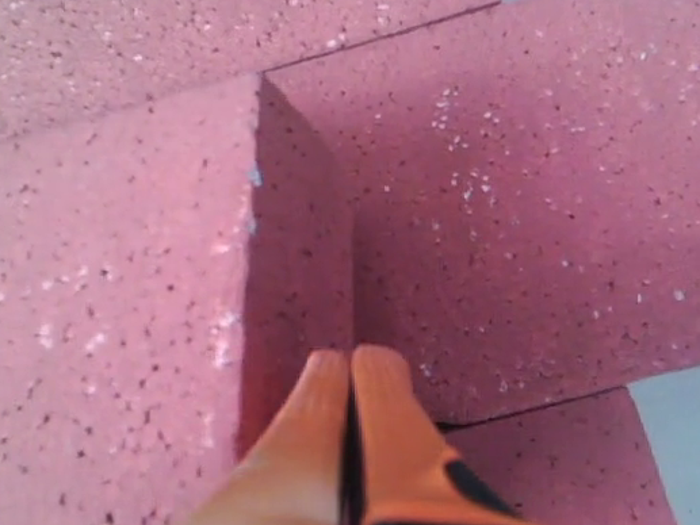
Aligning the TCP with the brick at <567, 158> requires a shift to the right.
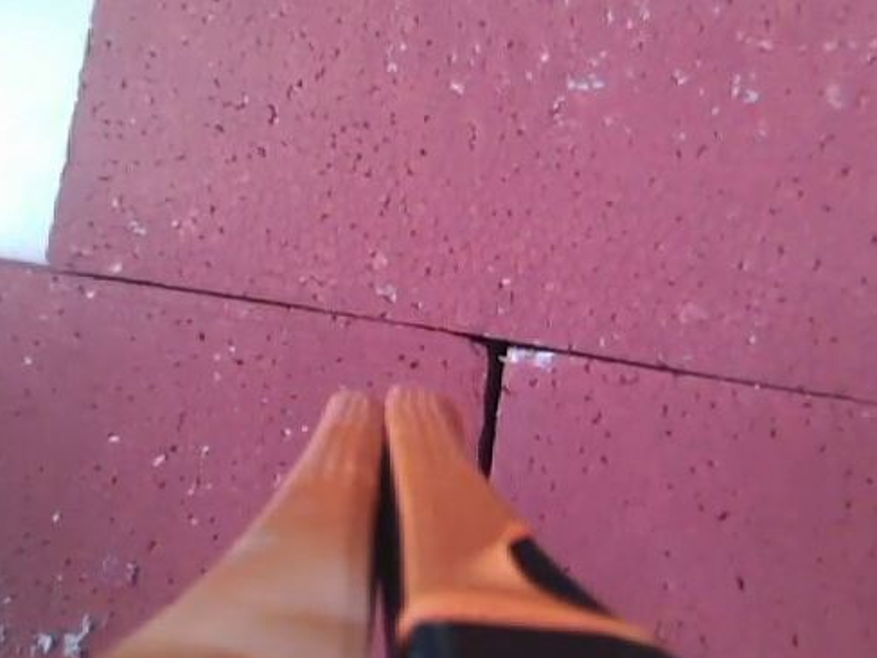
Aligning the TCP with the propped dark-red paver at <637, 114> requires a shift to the right.
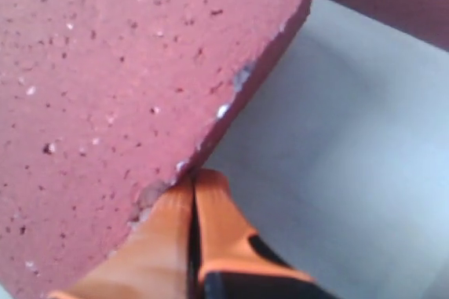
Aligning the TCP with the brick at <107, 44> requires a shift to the left.
